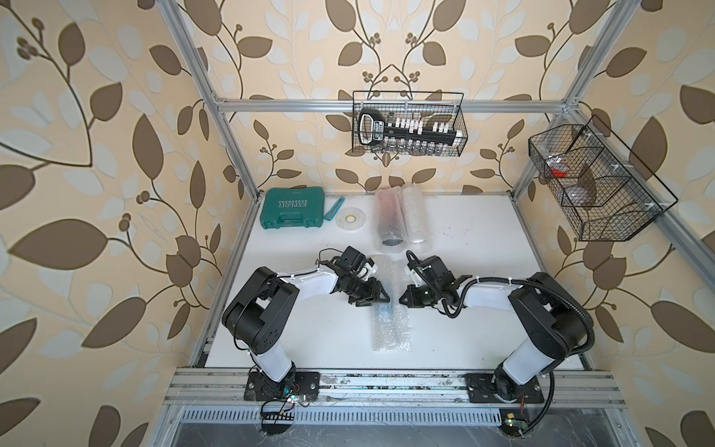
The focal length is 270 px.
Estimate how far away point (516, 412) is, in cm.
72.0
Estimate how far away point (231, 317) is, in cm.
48.2
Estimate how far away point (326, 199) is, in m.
1.209
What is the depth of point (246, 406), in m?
0.727
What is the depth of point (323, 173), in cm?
118.6
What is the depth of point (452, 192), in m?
1.262
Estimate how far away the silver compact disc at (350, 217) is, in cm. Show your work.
Physical size: about 13.4 cm
Opposite edges: (334, 217), (366, 217)
Size in pixels = 366 - 334 = 32 px
Depth = focal length * physical size / size in pixels = 270 * 13.4 / 32 = 113.1 cm
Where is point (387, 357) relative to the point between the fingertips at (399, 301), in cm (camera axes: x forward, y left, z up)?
-10.5, 4.9, -13.5
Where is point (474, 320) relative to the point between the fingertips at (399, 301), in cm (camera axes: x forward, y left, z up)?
-4.2, -23.4, -4.7
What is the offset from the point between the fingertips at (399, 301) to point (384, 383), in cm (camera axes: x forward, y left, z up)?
-15.1, 5.9, -18.3
